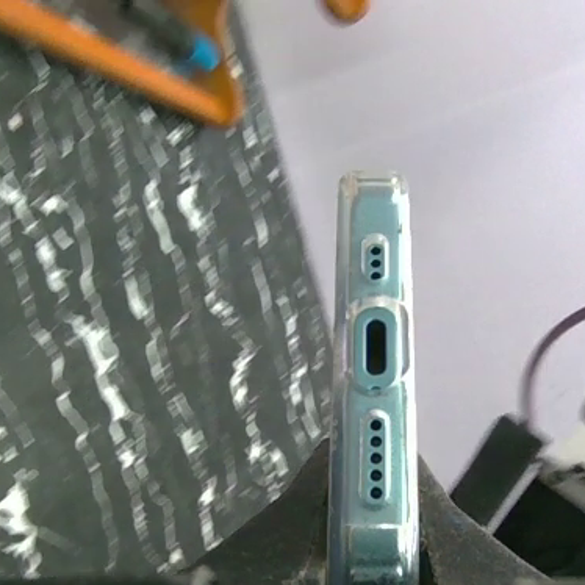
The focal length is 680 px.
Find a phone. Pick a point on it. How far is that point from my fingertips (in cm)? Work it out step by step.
Where the fingertips would meet: at (372, 462), depth ≈ 14.9 cm
Phone: at (374, 449), depth ≈ 9.4 cm
Forward = object depth − fingertip depth = 9.4 − 14.9 = -5.5 cm
Right of the fingertips ≈ 0.1 cm
Down from the fingertips ≈ -0.8 cm
Total distance = √(forward² + right² + down²) = √((-5.5)² + 0.1² + (-0.8)²) = 5.6 cm
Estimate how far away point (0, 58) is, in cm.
37.8
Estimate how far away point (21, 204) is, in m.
0.366
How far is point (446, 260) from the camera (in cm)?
77.1
